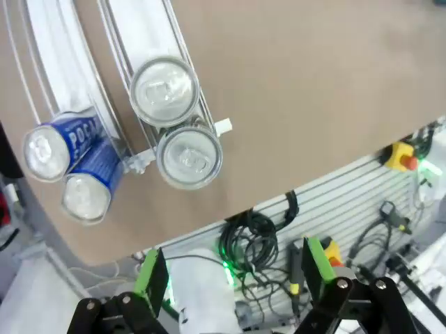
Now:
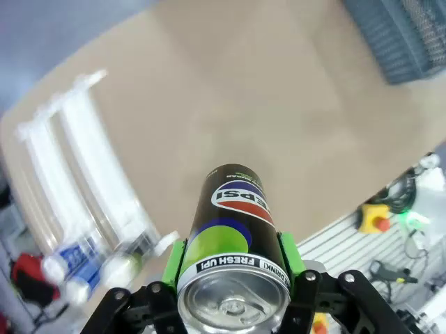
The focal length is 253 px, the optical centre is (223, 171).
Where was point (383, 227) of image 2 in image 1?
[412, 166]
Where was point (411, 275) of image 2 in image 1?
[409, 225]
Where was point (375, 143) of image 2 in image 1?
[429, 80]
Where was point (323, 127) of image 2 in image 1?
[397, 44]
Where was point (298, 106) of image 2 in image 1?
[381, 15]
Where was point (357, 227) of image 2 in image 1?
[383, 162]
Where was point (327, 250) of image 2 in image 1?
[351, 180]
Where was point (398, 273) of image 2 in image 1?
[401, 219]
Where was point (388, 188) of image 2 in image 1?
[413, 132]
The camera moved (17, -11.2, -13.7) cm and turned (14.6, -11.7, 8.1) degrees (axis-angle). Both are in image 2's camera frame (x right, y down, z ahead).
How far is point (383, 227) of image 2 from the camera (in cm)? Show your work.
In image 1: (412, 166)
Lens distortion: too large to triangulate
Depth: about 54.4 cm
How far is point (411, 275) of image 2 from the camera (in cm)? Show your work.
In image 1: (409, 225)
Lens distortion: too large to triangulate
Depth: about 65.3 cm
